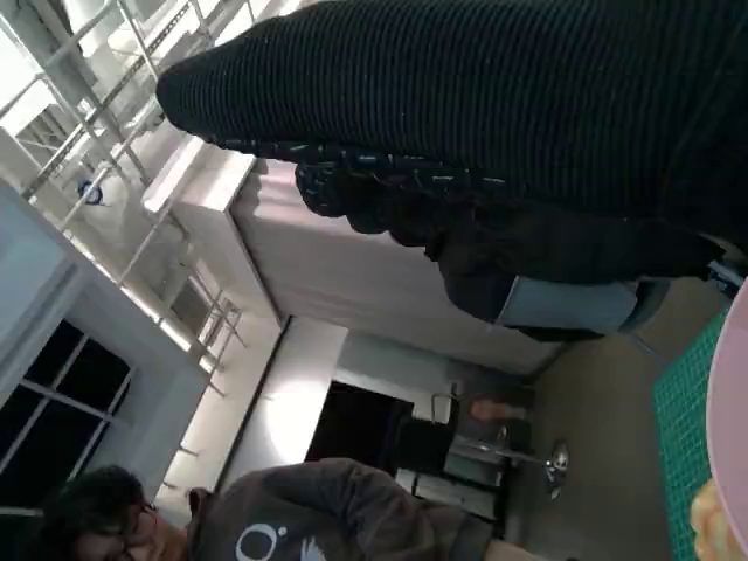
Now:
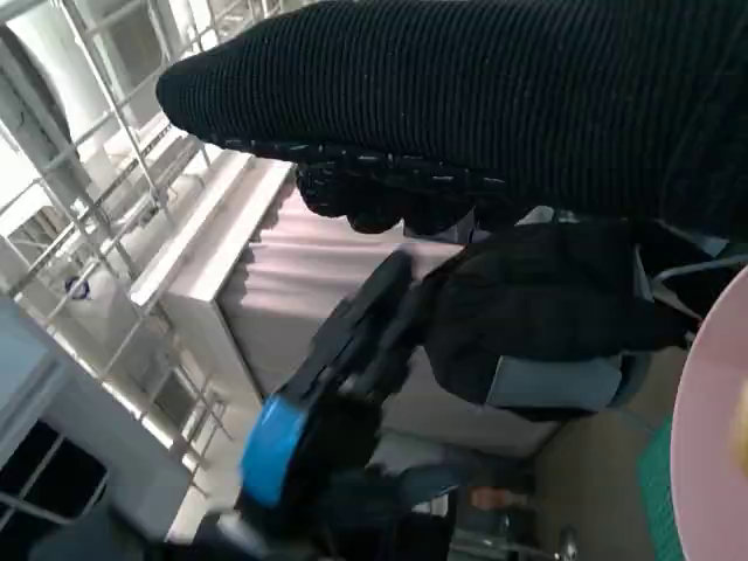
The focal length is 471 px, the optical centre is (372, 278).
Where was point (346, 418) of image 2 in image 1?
moved
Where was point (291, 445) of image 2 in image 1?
moved
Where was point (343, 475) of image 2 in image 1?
moved
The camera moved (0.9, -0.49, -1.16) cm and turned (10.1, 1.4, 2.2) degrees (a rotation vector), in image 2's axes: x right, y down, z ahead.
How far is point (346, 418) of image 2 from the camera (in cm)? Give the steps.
In image 1: it moved, so can't triangulate
Estimated depth ≈ 22.9 cm
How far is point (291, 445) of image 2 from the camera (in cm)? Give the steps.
In image 1: it moved, so can't triangulate
Estimated depth ≈ 20.6 cm
